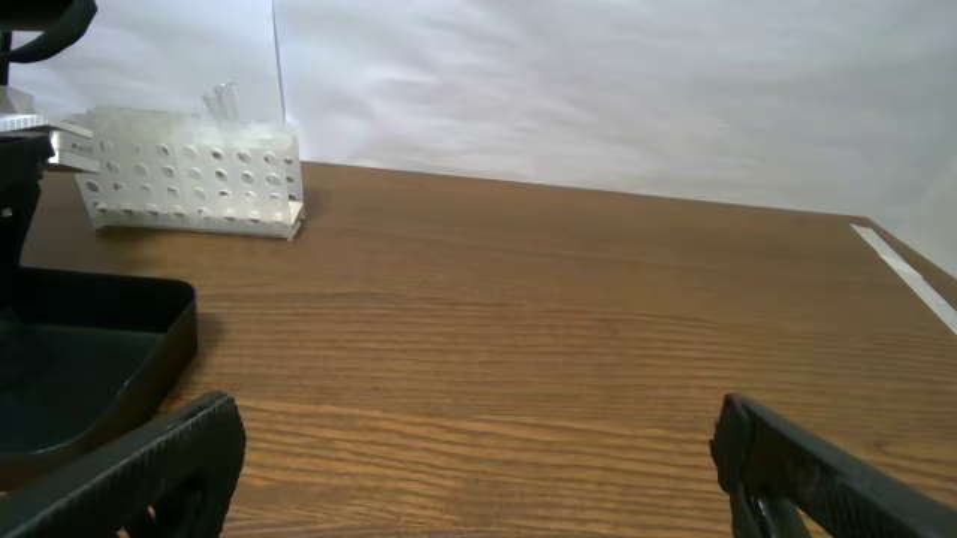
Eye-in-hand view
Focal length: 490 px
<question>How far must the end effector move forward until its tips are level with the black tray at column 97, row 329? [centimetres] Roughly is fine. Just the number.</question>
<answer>20</answer>
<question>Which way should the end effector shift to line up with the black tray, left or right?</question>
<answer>left</answer>
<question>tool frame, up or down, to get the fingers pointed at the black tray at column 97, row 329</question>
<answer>down</answer>
